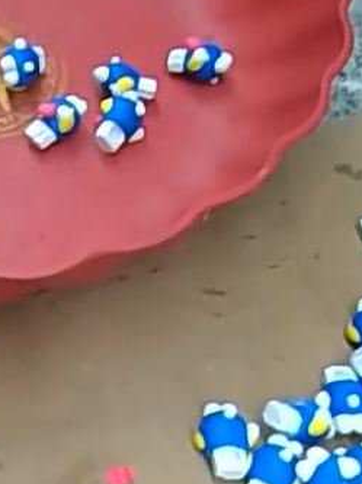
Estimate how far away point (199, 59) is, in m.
0.320
